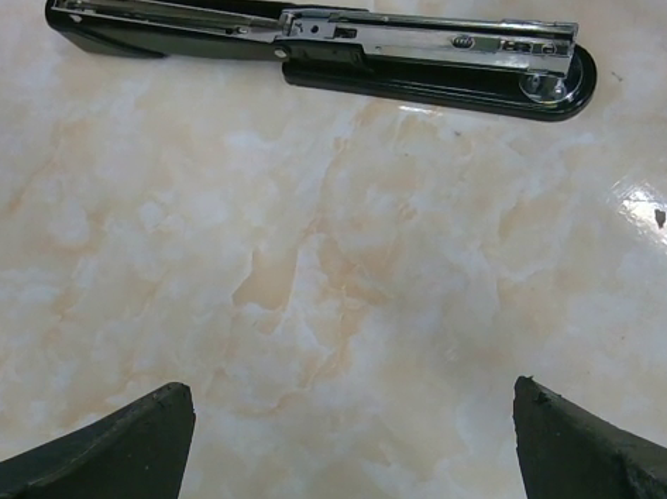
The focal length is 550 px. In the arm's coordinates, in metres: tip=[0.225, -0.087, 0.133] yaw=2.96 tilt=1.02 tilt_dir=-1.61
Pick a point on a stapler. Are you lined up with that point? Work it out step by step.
Stapler: at (522, 69)
Going straight down, the gripper lands at: (411, 397)
Error right in the picture ≈ 0.056 m
Error up in the picture ≈ 0.142 m
Picture right, in the arm's axes = (cos(yaw), sin(yaw)) = (cos(2.96), sin(2.96)) = (-0.984, 0.181)
Picture up, in the arm's axes = (-sin(yaw), cos(yaw)) = (-0.181, -0.984)
Move = error right × picture right + error up × picture up = 0.056 × (-0.984, 0.181) + 0.142 × (-0.181, -0.984) = (-0.081, -0.130) m
Target = tip + move = (0.225, -0.087) + (-0.081, -0.130) = (0.144, -0.217) m
Length of the move = √((-0.081)² + (-0.130)²) = 0.153 m
Lined up (within 0.02 m)? 0.153 ≥ 0.02, so no
